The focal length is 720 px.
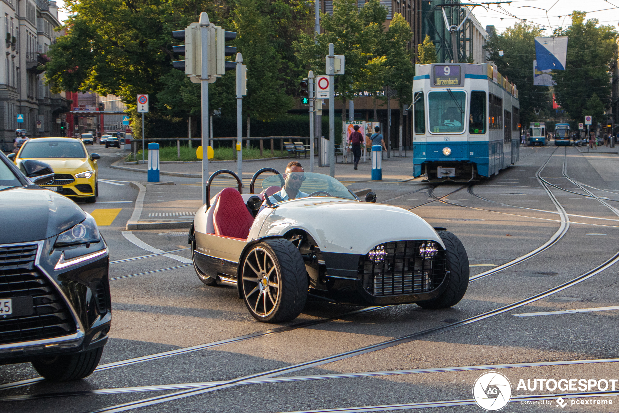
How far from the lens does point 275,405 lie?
3.75m

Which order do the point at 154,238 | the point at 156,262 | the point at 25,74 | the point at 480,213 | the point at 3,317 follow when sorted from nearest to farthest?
the point at 3,317 < the point at 156,262 < the point at 154,238 < the point at 480,213 < the point at 25,74

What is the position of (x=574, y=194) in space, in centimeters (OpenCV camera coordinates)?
(696, -31, 1884)

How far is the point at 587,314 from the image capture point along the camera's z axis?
5.82 metres

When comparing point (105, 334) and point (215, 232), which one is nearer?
point (105, 334)

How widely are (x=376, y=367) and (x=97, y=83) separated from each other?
4029 centimetres

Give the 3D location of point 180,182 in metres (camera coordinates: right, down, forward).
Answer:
(-4.13, -0.76, 22.88)

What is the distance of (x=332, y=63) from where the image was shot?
18.8 metres

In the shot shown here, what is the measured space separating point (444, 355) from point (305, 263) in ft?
4.78

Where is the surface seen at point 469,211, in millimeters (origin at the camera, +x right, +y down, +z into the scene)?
(3279, 95, 14656)

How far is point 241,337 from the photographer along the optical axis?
5.21m

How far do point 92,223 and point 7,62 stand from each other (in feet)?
219

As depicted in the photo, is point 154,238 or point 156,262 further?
point 154,238

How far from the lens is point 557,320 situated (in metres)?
5.64

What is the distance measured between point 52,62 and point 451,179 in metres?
27.1

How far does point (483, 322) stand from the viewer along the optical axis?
5590 mm

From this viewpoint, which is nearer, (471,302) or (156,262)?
(471,302)

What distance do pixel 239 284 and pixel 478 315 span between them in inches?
77.2

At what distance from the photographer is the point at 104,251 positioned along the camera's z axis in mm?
3969

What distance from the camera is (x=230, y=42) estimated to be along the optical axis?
37812 mm

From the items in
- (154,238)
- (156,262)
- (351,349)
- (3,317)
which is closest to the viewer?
(3,317)

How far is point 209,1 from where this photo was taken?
42.2m

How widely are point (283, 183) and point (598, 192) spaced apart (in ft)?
49.8
